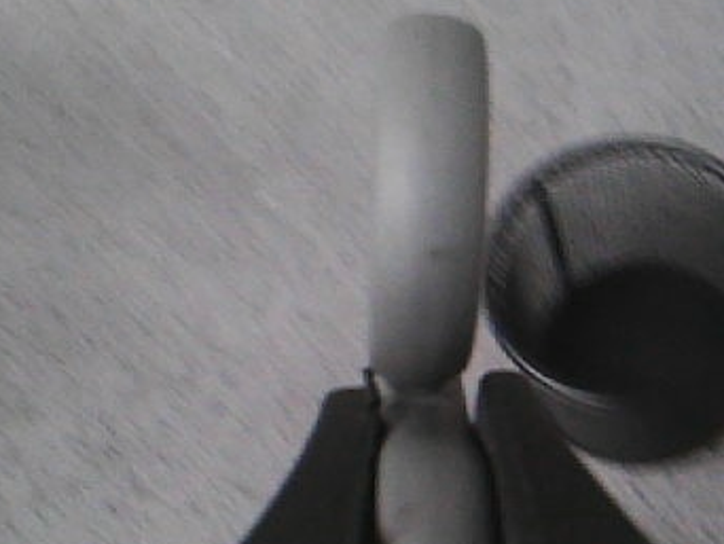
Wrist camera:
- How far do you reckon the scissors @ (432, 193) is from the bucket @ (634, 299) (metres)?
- 0.318 metres.
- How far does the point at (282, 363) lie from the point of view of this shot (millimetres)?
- 434 millimetres.
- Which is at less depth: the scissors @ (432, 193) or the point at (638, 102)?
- The scissors @ (432, 193).
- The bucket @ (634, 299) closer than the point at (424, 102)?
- No.
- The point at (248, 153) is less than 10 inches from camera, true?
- No.
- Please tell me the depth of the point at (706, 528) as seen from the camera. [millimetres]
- 362 millimetres.
